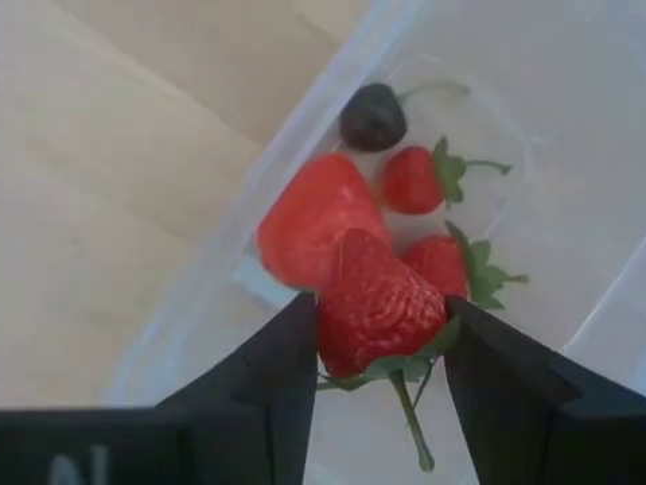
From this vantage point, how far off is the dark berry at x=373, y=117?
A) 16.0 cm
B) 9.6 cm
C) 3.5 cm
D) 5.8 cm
A
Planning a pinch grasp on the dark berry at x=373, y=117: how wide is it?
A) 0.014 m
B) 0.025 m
B
